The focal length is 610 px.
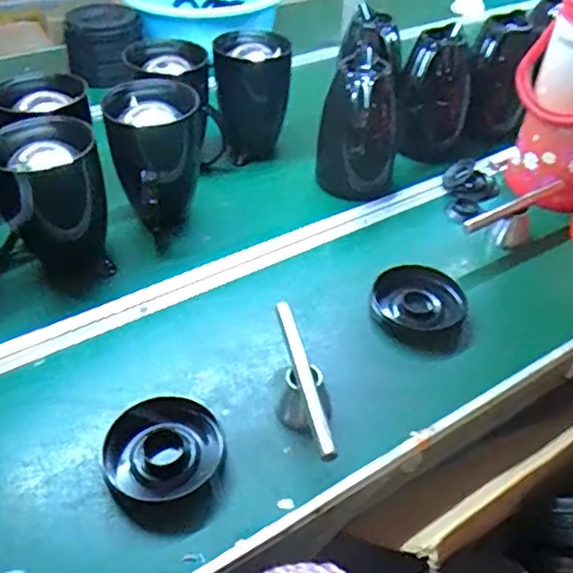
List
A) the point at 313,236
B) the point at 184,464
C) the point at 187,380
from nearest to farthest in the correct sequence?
the point at 184,464
the point at 187,380
the point at 313,236

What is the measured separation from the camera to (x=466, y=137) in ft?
3.724

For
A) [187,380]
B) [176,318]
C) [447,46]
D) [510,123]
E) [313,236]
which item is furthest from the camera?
[510,123]

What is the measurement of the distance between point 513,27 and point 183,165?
2.089ft

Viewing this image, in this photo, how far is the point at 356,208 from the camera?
97.2 cm

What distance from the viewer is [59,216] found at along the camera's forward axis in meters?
0.816

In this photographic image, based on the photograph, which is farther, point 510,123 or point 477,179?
point 510,123

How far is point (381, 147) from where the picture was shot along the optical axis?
98.4 cm

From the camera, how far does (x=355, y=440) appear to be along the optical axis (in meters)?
0.678

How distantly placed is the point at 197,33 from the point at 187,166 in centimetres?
48.9

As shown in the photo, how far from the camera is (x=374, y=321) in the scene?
0.813 metres

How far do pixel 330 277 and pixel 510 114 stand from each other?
1.844ft

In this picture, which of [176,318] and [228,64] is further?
[228,64]

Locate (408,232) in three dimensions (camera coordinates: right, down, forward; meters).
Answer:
(0.188, -0.083, 0.944)

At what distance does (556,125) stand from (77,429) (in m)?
0.785

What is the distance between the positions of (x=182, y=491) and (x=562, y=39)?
2.643ft

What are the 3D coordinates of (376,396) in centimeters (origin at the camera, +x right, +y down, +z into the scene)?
(10.8, 13.2, 74.0)

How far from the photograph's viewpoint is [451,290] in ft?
2.631

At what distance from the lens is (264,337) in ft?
2.500

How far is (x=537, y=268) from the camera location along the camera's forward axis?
3.072ft

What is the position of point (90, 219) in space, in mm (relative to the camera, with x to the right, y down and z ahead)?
(-262, -89, 824)

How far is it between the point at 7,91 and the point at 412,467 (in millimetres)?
751

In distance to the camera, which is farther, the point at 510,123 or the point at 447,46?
the point at 510,123
